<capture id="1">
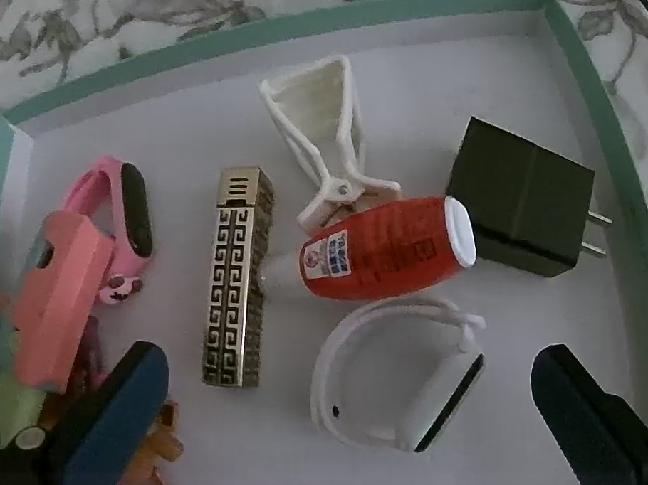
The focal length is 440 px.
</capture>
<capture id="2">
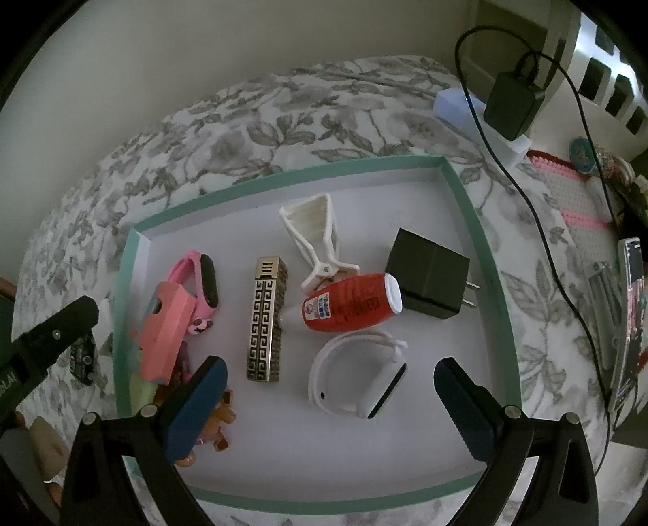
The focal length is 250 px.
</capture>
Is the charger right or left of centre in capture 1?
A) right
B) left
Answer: A
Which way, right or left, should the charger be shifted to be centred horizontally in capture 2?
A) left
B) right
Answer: A
